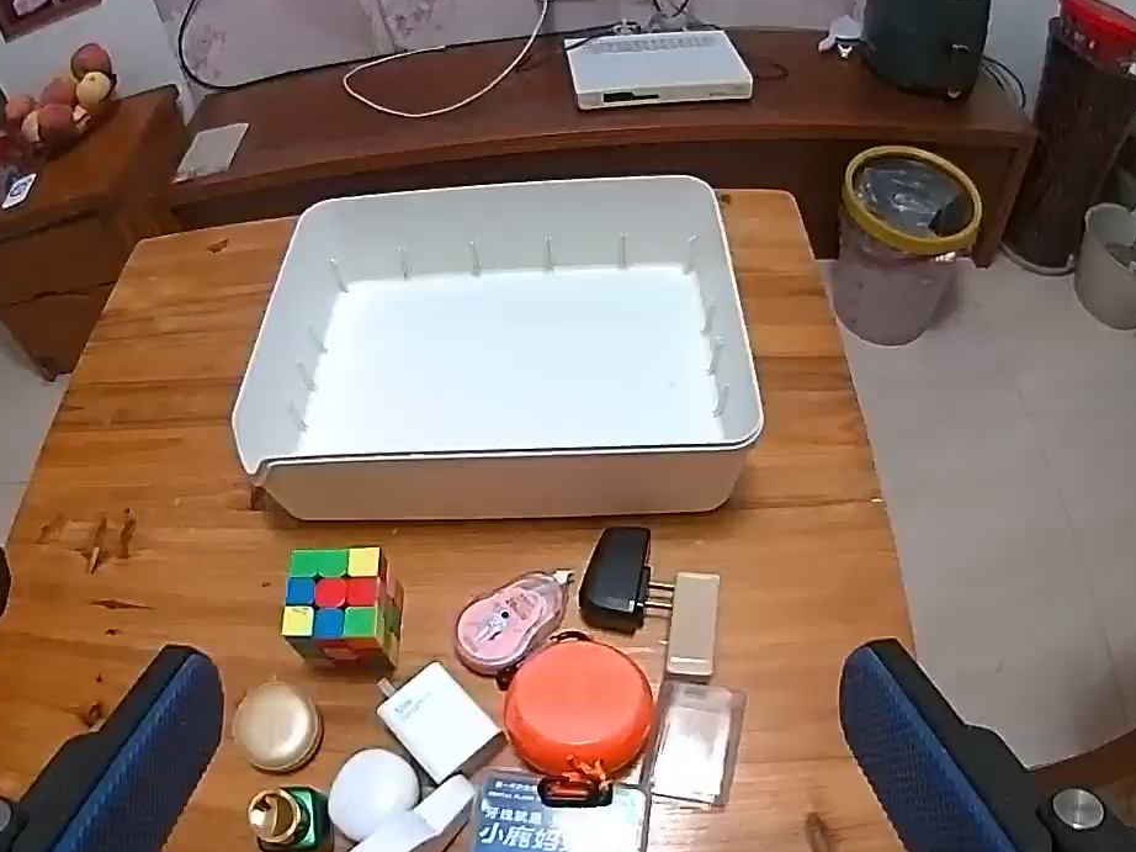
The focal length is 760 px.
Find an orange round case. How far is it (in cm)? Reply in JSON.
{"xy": [578, 708], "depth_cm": 36.0}
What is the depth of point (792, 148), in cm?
123.7
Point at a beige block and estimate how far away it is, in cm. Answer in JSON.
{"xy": [694, 615], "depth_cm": 38.7}
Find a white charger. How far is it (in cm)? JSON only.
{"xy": [436, 720], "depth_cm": 37.9}
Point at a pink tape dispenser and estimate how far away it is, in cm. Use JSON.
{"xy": [504, 622], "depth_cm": 41.8}
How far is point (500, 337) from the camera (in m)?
0.56
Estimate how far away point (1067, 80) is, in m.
1.07
